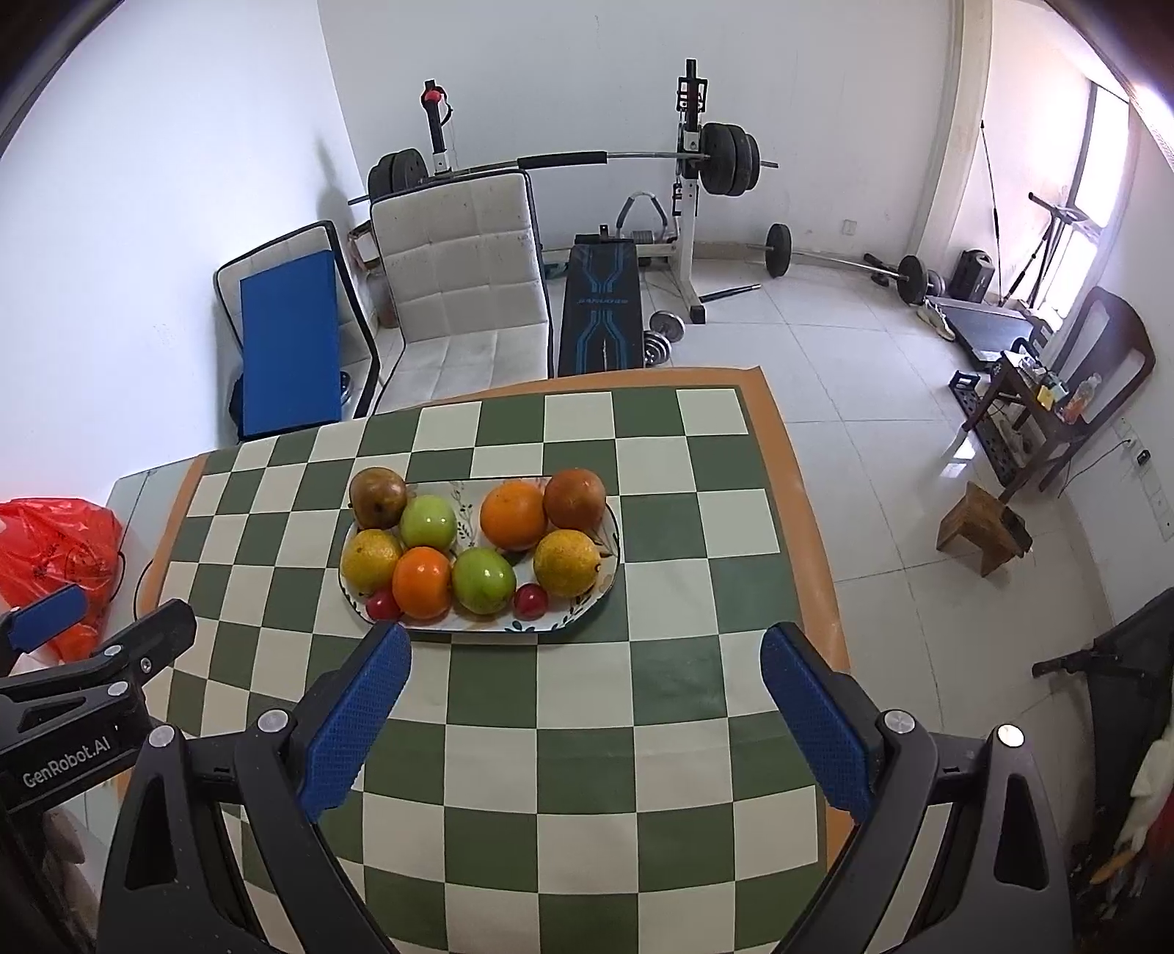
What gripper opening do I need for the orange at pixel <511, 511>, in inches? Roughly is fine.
2 inches

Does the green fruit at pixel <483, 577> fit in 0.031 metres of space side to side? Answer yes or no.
No

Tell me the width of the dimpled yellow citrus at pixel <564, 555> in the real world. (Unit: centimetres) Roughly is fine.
5 centimetres

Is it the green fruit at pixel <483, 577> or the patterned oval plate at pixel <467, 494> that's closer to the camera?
The green fruit

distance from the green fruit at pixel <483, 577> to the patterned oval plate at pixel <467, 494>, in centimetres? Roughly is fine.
12 centimetres

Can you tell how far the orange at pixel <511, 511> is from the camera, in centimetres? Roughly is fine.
39 centimetres

